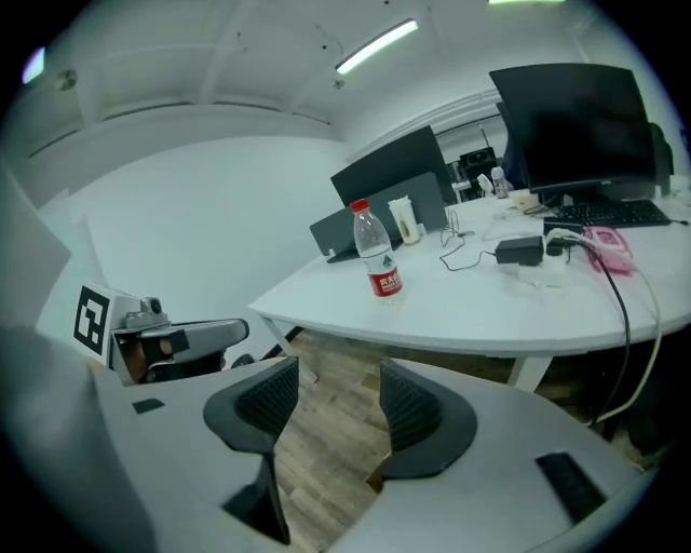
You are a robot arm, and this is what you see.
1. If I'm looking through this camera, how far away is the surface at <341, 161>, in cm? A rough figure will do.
Close to 285 centimeters.
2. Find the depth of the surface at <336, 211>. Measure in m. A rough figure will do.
2.57 meters or so.
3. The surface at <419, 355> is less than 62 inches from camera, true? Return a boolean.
true
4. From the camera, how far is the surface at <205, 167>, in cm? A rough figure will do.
It's about 120 centimeters away.
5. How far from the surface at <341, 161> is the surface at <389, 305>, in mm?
About 3428 millimeters, straight-line.
